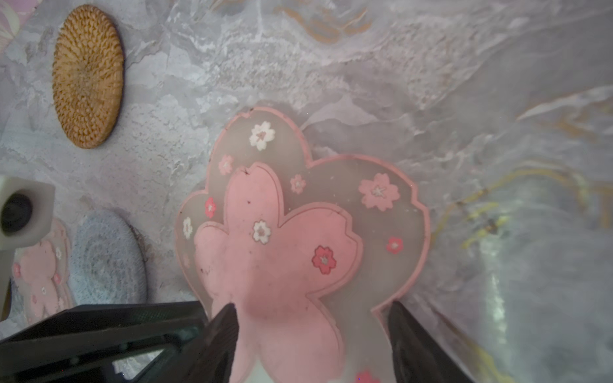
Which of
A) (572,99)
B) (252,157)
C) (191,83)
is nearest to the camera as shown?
(572,99)

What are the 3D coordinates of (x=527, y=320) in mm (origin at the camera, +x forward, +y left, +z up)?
(77, -78, -43)

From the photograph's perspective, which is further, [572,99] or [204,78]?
[204,78]

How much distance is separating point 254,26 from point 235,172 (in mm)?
75

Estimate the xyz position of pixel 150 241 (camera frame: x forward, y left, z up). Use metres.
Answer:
(0.169, 0.117, -0.035)

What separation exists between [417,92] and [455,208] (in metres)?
0.045

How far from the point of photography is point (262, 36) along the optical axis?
0.118 m

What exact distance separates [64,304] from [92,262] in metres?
0.091

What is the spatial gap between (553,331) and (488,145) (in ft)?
0.207

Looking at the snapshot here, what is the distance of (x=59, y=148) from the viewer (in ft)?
0.742

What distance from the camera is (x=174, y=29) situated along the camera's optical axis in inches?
5.71

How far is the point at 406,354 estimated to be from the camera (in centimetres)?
7.7

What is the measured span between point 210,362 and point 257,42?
13.5 cm

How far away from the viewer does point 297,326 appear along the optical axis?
114 mm

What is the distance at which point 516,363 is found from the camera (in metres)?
0.079

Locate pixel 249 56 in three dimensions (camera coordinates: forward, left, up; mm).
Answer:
(122, 31, 69)

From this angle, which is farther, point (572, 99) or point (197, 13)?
point (197, 13)

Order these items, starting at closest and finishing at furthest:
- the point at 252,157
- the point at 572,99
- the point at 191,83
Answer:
the point at 572,99 → the point at 252,157 → the point at 191,83

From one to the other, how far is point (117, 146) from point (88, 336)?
137 millimetres

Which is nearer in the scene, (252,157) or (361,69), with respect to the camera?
(361,69)

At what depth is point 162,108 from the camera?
0.154 m

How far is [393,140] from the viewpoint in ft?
0.304

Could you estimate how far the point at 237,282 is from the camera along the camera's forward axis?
0.126 m
